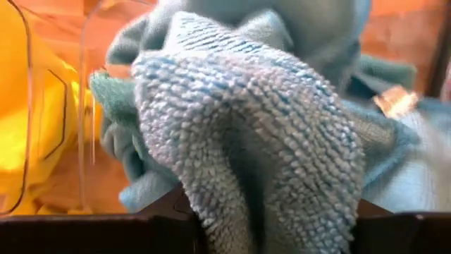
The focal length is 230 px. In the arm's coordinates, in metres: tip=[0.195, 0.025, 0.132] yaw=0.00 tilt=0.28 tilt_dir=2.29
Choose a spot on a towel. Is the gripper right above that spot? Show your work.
Towel: pixel (246, 128)
Where the gripper would land: (251, 166)
Offset right in the picture ≈ 0.003 m
Offset up in the picture ≈ 0.026 m
Picture right, in the arm's axes = (cos(yaw), sin(yaw)) = (cos(0.00), sin(0.00)) = (1.000, 0.000)
Picture up, in the arm's axes = (-sin(yaw), cos(yaw)) = (0.000, 1.000)
Move = offset right × picture right + offset up × picture up = 0.003 × (1.000, 0.000) + 0.026 × (0.000, 1.000) = (0.003, 0.026) m
Goal = tip + move = (0.195, 0.025) + (0.003, 0.026) = (0.198, 0.051) m
Length of the move = √(0.003² + 0.026²) = 0.026 m
Lined up (within 0.02 m)? 0.026 ≥ 0.02, so no
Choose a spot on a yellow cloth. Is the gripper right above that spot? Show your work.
Yellow cloth: pixel (55, 76)
Where the gripper would land: (251, 166)
Offset right in the picture ≈ -0.170 m
Offset up in the picture ≈ 0.048 m
Picture right, in the arm's axes = (cos(yaw), sin(yaw)) = (cos(0.00), sin(0.00)) = (1.000, 0.000)
Picture up, in the arm's axes = (-sin(yaw), cos(yaw)) = (0.000, 1.000)
Move = offset right × picture right + offset up × picture up = -0.170 × (1.000, 0.000) + 0.048 × (0.000, 1.000) = (-0.170, 0.048) m
Goal = tip + move = (0.195, 0.025) + (-0.170, 0.048) = (0.025, 0.073) m
Length of the move = √((-0.170)² + 0.048²) = 0.177 m
Lined up (within 0.02 m)? 0.177 ≥ 0.02, so no
